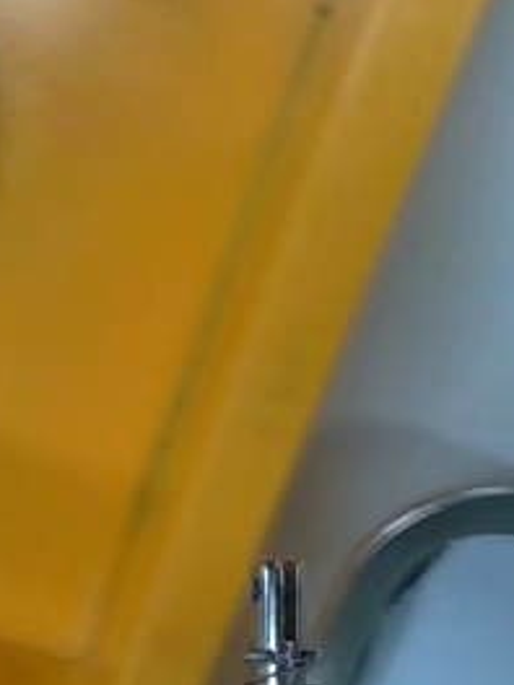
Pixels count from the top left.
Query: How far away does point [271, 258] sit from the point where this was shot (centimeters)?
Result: I'd say 17.7 cm.
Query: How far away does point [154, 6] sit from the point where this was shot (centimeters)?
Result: I'd say 22.4 cm.
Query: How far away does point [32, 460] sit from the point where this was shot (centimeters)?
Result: I'd say 25.1 cm.
